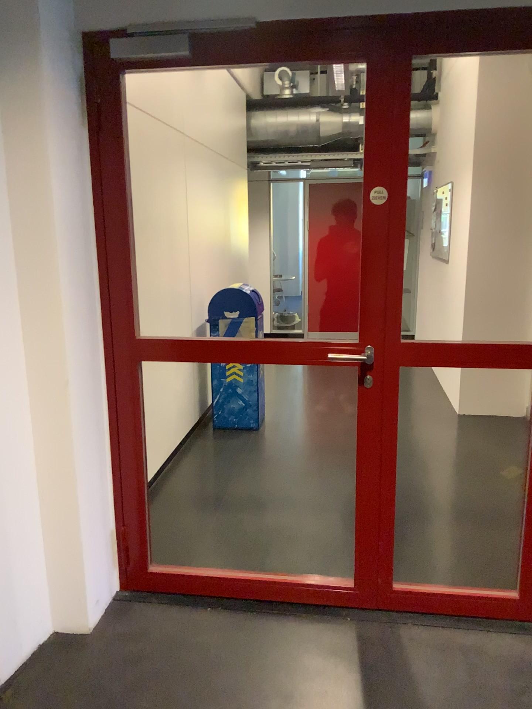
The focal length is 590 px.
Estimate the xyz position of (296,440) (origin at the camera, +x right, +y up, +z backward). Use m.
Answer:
(0.21, -0.64, -4.27)

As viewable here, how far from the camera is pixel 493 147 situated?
442 cm

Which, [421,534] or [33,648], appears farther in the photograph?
[421,534]

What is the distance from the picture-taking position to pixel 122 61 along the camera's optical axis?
6.67 feet

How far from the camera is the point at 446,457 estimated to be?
3.94 meters

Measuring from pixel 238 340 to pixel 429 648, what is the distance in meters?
1.33

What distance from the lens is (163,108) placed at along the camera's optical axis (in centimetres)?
359

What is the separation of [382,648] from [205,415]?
2.77 meters

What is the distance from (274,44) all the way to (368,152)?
0.48 meters

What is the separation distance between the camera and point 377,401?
2186 millimetres

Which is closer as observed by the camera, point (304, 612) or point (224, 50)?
point (224, 50)

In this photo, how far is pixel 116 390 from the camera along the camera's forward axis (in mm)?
2316

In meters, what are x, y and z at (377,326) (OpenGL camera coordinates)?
(0.40, 0.09, -2.13)

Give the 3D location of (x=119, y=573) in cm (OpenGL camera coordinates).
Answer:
(-62, -93, -247)

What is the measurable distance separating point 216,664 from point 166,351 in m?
1.13

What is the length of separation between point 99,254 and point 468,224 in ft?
10.9

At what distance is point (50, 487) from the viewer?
83.8 inches

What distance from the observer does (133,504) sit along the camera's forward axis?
243 centimetres

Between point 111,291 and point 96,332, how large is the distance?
0.56 ft

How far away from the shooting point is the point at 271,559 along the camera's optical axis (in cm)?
269

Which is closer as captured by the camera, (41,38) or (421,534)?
(41,38)

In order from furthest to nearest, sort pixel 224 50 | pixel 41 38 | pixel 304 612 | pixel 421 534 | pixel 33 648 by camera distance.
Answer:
pixel 421 534, pixel 304 612, pixel 33 648, pixel 224 50, pixel 41 38

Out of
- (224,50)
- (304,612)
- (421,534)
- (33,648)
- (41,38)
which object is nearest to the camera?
(41,38)
